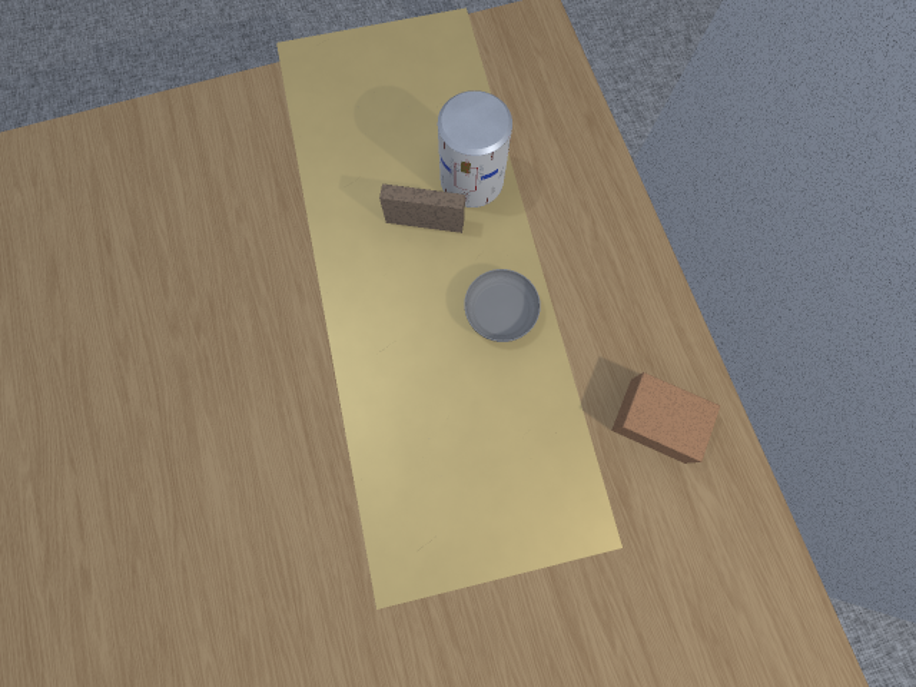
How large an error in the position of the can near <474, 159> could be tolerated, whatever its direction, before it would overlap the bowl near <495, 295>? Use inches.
3 inches
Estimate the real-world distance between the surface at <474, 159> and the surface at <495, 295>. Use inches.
6 inches
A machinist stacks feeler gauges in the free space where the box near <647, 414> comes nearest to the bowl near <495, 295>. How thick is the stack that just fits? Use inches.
5 inches
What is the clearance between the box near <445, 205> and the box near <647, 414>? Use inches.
10 inches
